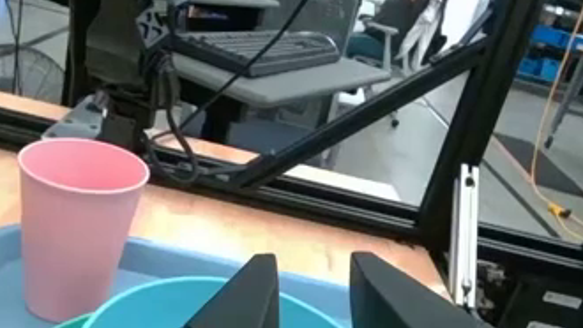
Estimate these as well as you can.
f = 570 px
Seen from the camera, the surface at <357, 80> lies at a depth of 117.3 cm.
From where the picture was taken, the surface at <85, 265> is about 36.4 cm away.
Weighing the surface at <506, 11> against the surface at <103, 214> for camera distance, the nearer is the surface at <103, 214>.
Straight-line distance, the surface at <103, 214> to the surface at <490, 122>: 42.6 cm.
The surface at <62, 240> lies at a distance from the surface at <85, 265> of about 2.3 cm.
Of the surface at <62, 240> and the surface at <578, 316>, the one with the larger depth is the surface at <578, 316>.
